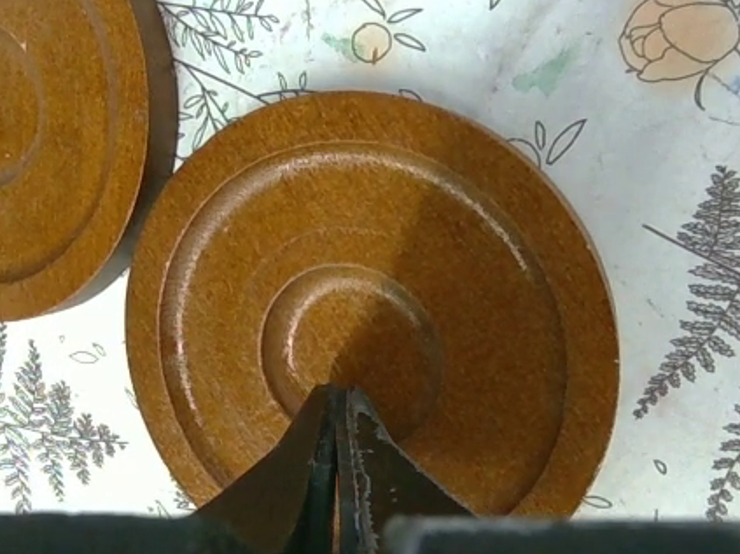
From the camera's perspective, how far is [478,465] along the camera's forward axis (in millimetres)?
138

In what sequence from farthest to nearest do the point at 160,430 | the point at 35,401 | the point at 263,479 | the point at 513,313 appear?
the point at 35,401, the point at 160,430, the point at 513,313, the point at 263,479

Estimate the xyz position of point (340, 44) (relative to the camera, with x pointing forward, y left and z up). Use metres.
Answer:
(0.146, 0.006, 0.049)

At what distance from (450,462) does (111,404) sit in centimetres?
9.5

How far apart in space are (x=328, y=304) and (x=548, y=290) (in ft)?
0.15

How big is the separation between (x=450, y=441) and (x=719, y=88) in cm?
8.2

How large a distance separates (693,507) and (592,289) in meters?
0.05

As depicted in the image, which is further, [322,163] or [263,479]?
[322,163]

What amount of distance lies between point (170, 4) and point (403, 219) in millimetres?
76

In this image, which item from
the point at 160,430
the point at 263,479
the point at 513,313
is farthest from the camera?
the point at 160,430

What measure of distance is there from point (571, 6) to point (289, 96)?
2.34 inches

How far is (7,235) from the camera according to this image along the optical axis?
0.564 ft

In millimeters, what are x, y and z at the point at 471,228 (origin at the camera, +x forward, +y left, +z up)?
(132, -19, 9)

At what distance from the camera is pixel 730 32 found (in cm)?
12.2

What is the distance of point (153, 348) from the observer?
15.8 centimetres

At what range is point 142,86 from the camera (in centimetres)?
15.0

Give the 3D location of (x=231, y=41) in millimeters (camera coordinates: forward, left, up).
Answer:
(154, 31, 52)

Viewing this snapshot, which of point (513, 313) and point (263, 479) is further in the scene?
point (513, 313)

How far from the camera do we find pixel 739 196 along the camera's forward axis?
0.12 metres

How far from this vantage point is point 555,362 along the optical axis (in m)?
0.13

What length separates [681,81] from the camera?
0.13m

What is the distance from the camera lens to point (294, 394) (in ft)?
0.50

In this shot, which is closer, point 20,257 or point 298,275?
point 298,275
